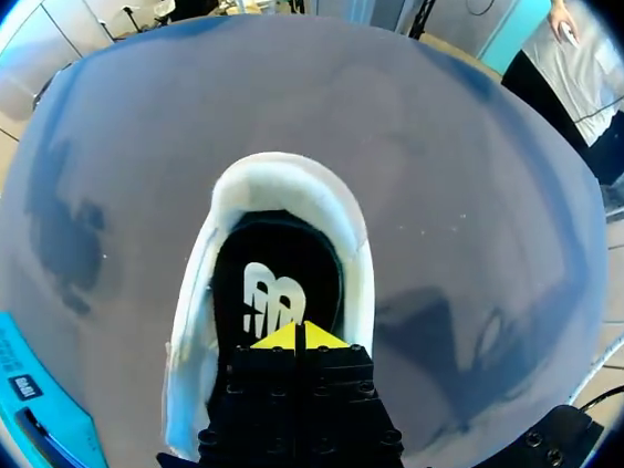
1. What's the depth to the shoe at pixel (194, 329)? Spell it out.
three inches
2. Distance of the spot at pixel (382, 261) from camera < 15 inches? (Y/N)
Y
3. How far from the camera would you say the spot at pixel (214, 61) is? Spell it out.
eight inches
4. How much distance lies between the shoe at pixel (194, 329) and the spot at pixel (404, 398), point to point? Spell it out.
seven inches
